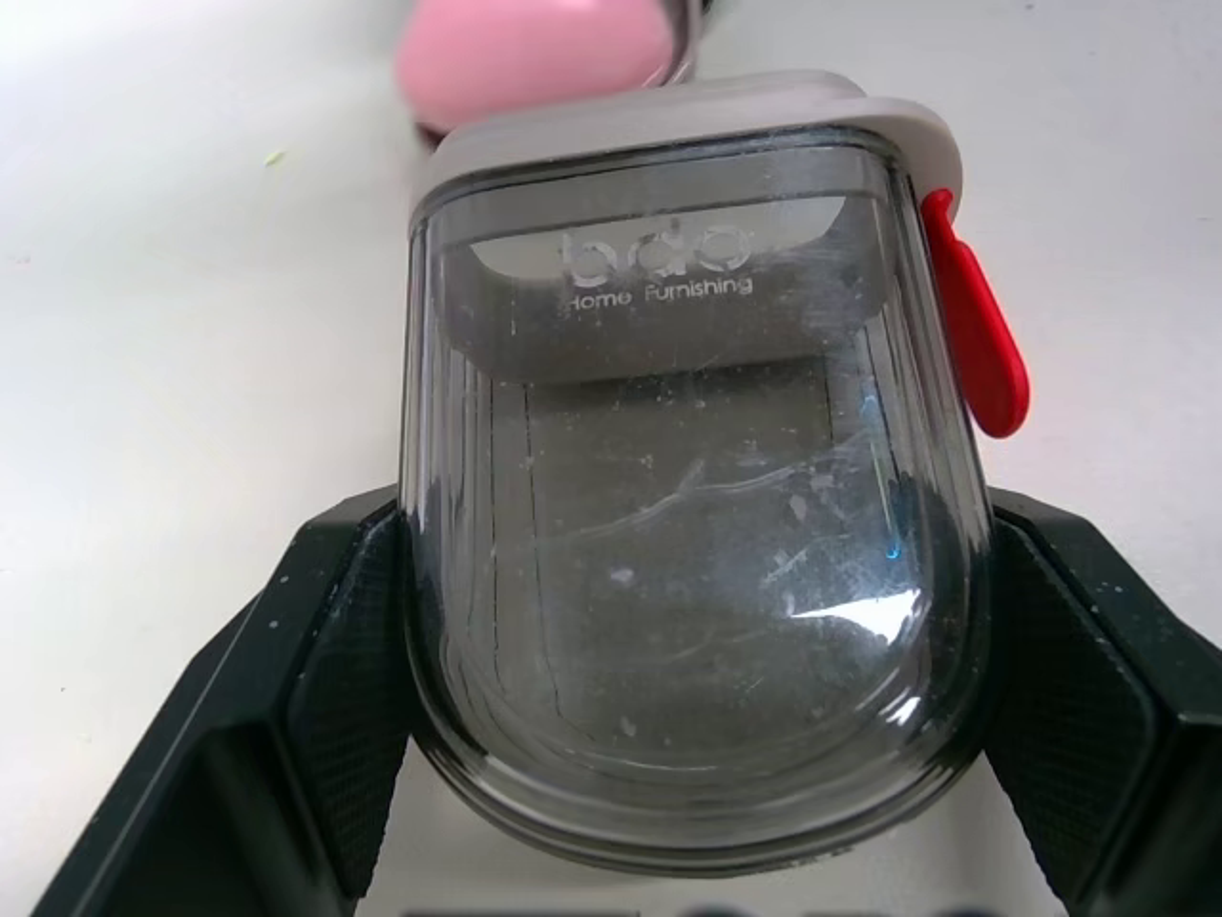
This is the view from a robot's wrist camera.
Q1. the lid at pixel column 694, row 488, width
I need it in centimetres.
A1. 6.4

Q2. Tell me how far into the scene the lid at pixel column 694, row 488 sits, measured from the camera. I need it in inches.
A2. 3.3

